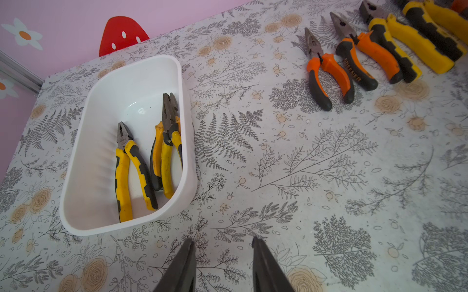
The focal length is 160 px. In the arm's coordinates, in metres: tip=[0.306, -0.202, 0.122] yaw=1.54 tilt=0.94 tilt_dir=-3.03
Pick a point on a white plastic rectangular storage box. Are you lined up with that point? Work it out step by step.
White plastic rectangular storage box: pixel (88, 177)
Where the gripper would land, going straight down: (246, 240)
Offset right in the picture ~ -0.212 m
Offset up in the picture ~ 0.073 m
Picture right, in the arm's axes = (cos(yaw), sin(yaw)) = (cos(1.54), sin(1.54)) = (0.031, 1.000)
Picture up, in the arm's axes = (-sin(yaw), cos(yaw)) = (-1.000, 0.031)
Move = offset right * picture right + offset up * picture up = -0.212 * (0.031, 1.000) + 0.073 * (-1.000, 0.031) = (-0.080, -0.210) m
New position = tip + move = (0.306, -0.202) + (-0.080, -0.210) = (0.226, -0.412) m
Distance to move = sqrt((-0.080)**2 + (-0.210)**2) = 0.225 m
Lined up (within 0.02 m)? 0.225 >= 0.02, so no
